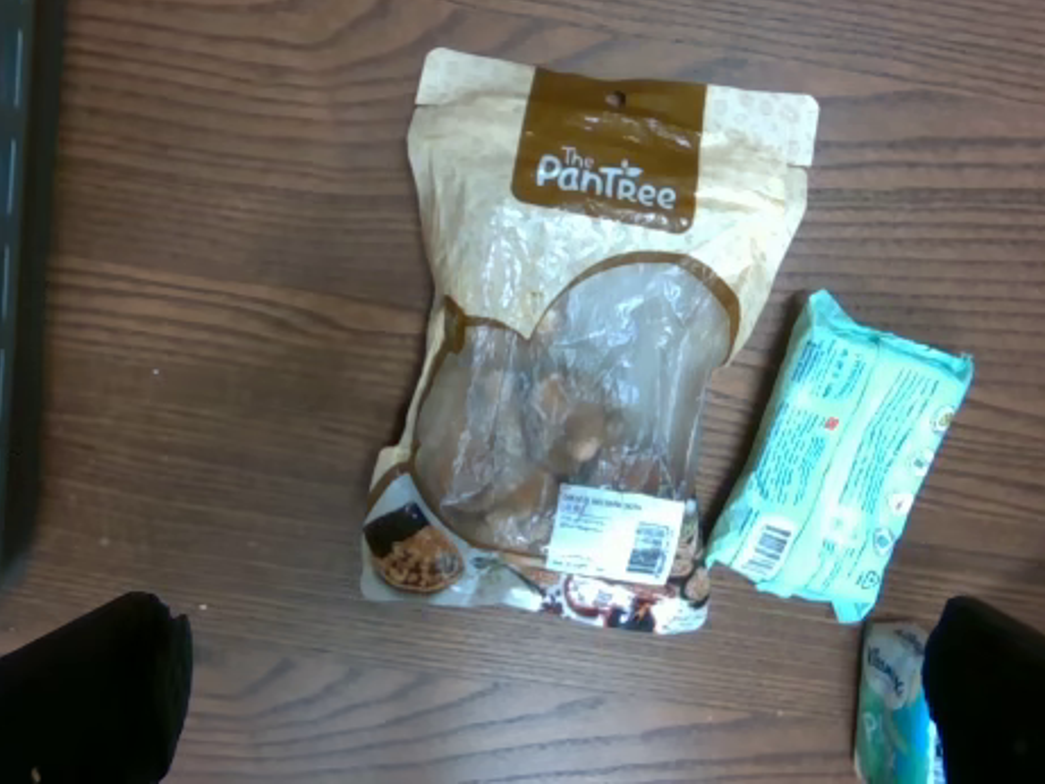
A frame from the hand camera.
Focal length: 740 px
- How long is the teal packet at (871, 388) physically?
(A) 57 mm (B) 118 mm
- B
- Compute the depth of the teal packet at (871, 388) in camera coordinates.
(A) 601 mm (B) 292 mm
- B
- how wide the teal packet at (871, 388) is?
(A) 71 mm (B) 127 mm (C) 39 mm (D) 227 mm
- A
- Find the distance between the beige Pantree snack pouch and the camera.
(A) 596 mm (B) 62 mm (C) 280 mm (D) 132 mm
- C
